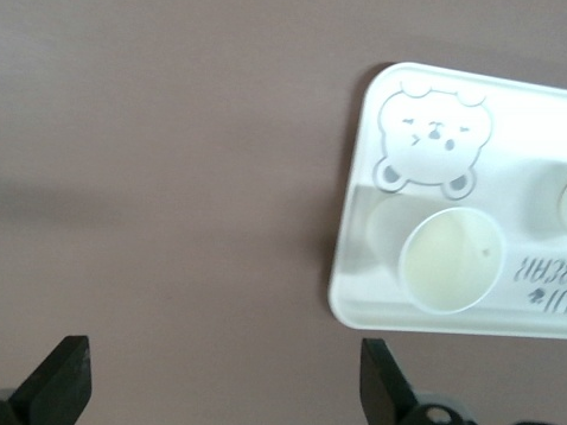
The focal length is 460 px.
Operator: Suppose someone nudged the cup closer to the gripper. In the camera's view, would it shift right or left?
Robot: left
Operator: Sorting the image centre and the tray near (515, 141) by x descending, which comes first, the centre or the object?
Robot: the object
